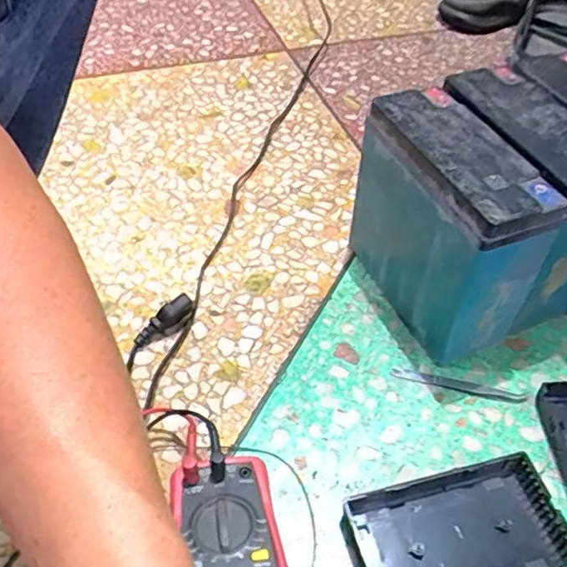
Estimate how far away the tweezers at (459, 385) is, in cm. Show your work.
Edge pixels: (392, 370), (526, 400)
Actual span parallel to the image plane ≈ 12.1 cm
Span in the image = √((526 - 392)² + (400 - 370)²) = 137 px
Focal length ≈ 610 px
Depth = focal length × actual span / span in the image = 610 × 12.1 / 137 = 53.9 cm
